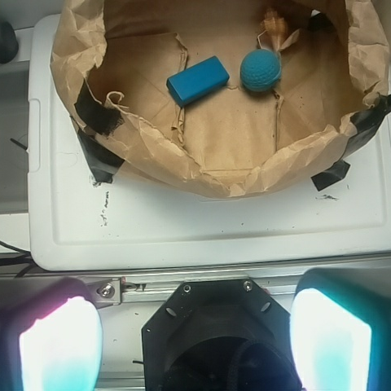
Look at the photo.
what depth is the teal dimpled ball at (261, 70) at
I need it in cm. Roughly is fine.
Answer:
about 26 cm
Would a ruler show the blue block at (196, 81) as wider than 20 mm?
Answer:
yes
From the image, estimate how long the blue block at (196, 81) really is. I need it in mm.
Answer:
about 63 mm
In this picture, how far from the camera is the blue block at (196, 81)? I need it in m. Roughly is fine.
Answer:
about 0.27 m
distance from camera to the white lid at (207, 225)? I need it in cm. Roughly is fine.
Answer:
about 28 cm
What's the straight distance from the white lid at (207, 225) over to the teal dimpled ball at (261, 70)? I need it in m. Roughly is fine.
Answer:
about 0.16 m
